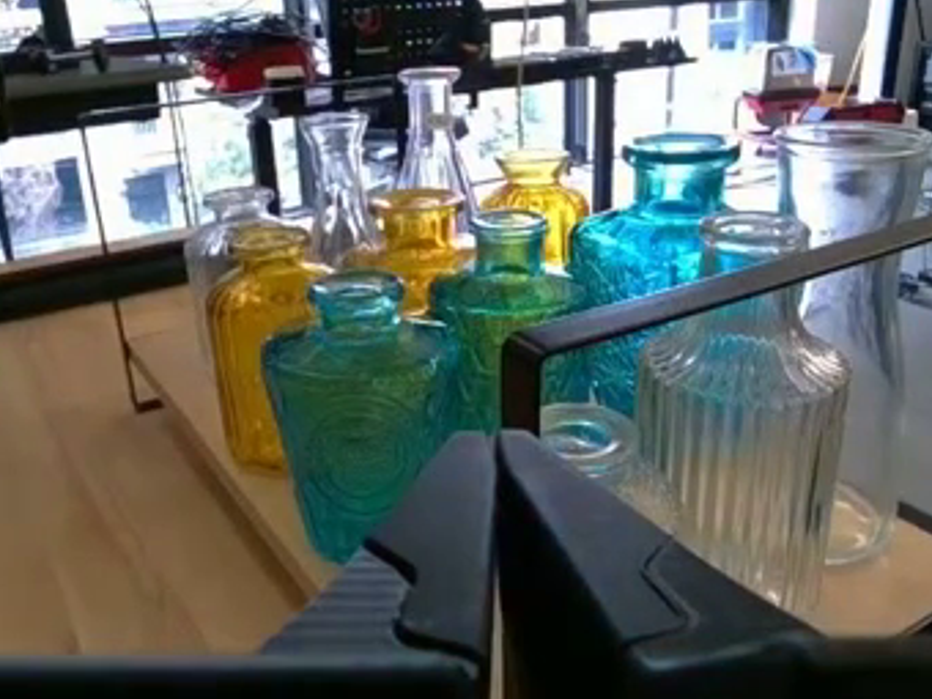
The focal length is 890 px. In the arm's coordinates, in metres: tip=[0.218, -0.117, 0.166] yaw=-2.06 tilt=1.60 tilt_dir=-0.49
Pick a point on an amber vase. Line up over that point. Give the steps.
Amber vase: pixel (420, 256)
Spot straight below the gripper: below the image
Error right in the image ≈ -0.006 m
Error up in the image ≈ 0.267 m
Image right, in the arm's axes = (cos(yaw), sin(yaw)) = (cos(-2.06), sin(-2.06)) = (-0.470, -0.883)
Image up, in the arm's axes = (-sin(yaw), cos(yaw)) = (0.883, -0.470)
Move = error right × image right + error up × image up = -0.006 × (-0.470, -0.883) + 0.267 × (0.883, -0.470) = (0.239, -0.120) m
New position = tip + move = (0.218, -0.117) + (0.239, -0.120) = (0.457, -0.237) m
Distance to move = √(0.239² + (-0.120)²) = 0.267 m
Lined up before the move (within 0.02 m)? 0.267 ≥ 0.02, so no
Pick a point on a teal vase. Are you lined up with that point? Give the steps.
Teal vase: pixel (357, 371)
Spot straight below the gripper: below the image
Error right in the image ≈ -0.029 m
Error up in the image ≈ 0.171 m
Image right, in the arm's axes = (cos(yaw), sin(yaw)) = (cos(-2.06), sin(-2.06)) = (-0.470, -0.883)
Image up, in the arm's axes = (-sin(yaw), cos(yaw)) = (0.883, -0.470)
Move = error right × image right + error up × image up = -0.029 × (-0.470, -0.883) + 0.171 × (0.883, -0.470) = (0.165, -0.055) m
New position = tip + move = (0.218, -0.117) + (0.165, -0.055) = (0.383, -0.172) m
Distance to move = √(0.165² + (-0.055)²) = 0.174 m
Lined up (within 0.02 m)? 0.174 ≥ 0.02, so no
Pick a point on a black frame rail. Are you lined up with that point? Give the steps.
Black frame rail: pixel (577, 338)
Spot straight below the gripper: below the image
Error right in the image ≈ 0.021 m
Error up in the image ≈ 0.055 m
Image right, in the arm's axes = (cos(yaw), sin(yaw)) = (cos(-2.06), sin(-2.06)) = (-0.470, -0.883)
Image up, in the arm's axes = (-sin(yaw), cos(yaw)) = (0.883, -0.470)
Move = error right × image right + error up × image up = 0.021 × (-0.470, -0.883) + 0.055 × (0.883, -0.470) = (0.039, -0.044) m
New position = tip + move = (0.218, -0.117) + (0.039, -0.044) = (0.257, -0.161) m
Distance to move = √(0.039² + (-0.044)²) = 0.059 m
Lined up (within 0.02 m)? 0.059 ≥ 0.02, so no
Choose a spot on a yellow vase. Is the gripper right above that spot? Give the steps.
Yellow vase: pixel (261, 305)
Spot straight below the gripper: below the image
Error right in the image ≈ -0.071 m
Error up in the image ≈ 0.243 m
Image right, in the arm's axes = (cos(yaw), sin(yaw)) = (cos(-2.06), sin(-2.06)) = (-0.470, -0.883)
Image up, in the arm's axes = (-sin(yaw), cos(yaw)) = (0.883, -0.470)
Move = error right × image right + error up × image up = -0.071 × (-0.470, -0.883) + 0.243 × (0.883, -0.470) = (0.248, -0.052) m
New position = tip + move = (0.218, -0.117) + (0.248, -0.052) = (0.466, -0.169) m
Distance to move = √(0.248² + (-0.052)²) = 0.253 m
Lined up (within 0.02 m)? 0.253 ≥ 0.02, so no
